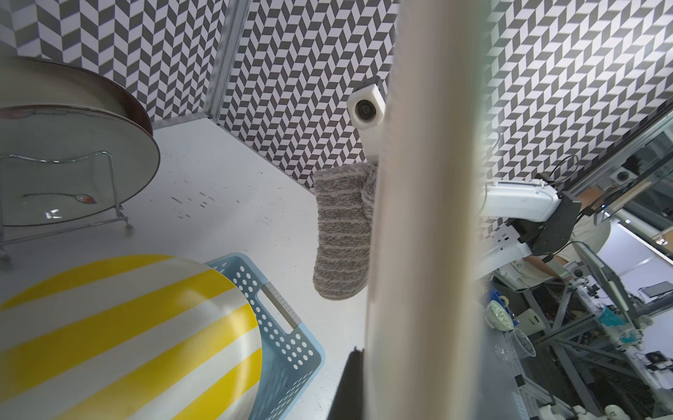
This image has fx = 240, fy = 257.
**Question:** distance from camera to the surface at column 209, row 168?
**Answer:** 0.585 m

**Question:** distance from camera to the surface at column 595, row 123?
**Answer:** 0.597 m

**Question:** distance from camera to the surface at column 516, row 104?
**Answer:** 0.596 m

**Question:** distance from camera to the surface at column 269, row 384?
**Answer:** 0.354 m

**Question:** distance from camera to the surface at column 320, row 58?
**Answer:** 0.608 m

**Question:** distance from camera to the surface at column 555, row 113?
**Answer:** 0.597 m

